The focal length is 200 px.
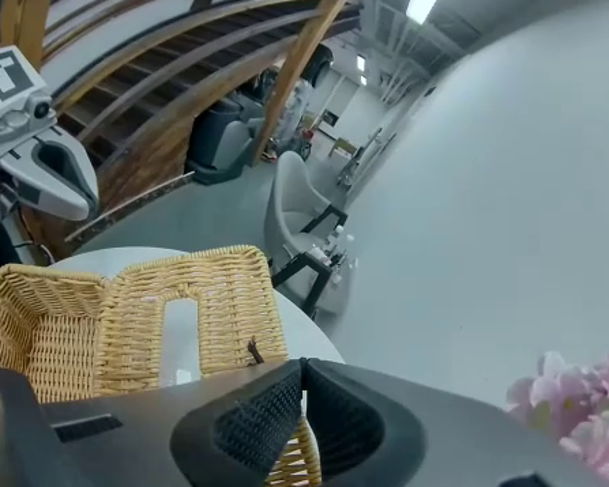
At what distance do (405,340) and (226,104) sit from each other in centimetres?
178.3

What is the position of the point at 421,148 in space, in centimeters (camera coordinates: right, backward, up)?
(86.0, -135.7, 70.7)

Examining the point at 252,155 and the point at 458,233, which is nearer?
the point at 458,233

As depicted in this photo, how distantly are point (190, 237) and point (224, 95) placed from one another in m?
1.102

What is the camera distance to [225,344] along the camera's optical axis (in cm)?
12.6

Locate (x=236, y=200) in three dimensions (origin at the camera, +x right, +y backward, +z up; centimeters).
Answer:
(-63.0, -186.5, 40.3)

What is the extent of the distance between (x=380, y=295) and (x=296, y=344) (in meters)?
0.558

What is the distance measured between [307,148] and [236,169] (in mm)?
2230

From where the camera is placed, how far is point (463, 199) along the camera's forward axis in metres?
0.620

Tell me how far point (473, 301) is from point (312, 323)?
0.373 metres

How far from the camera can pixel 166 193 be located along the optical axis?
1399 mm

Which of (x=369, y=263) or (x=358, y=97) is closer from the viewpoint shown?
(x=369, y=263)

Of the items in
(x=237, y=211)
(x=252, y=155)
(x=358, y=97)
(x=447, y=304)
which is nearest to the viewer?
(x=447, y=304)

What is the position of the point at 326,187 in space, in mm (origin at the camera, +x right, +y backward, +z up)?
(380, -3570, 990)

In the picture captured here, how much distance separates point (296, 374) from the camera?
0.304 ft

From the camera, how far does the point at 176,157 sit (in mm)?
1276

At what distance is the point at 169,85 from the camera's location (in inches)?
39.86

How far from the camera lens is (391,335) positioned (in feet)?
1.830

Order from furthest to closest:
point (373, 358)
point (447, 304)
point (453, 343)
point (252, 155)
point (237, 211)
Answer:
point (252, 155) > point (237, 211) > point (373, 358) > point (447, 304) > point (453, 343)

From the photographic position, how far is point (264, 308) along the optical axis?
0.453 feet

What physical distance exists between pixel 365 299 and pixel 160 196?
4.976 feet

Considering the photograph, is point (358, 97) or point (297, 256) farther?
point (358, 97)

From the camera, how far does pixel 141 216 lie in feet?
3.802
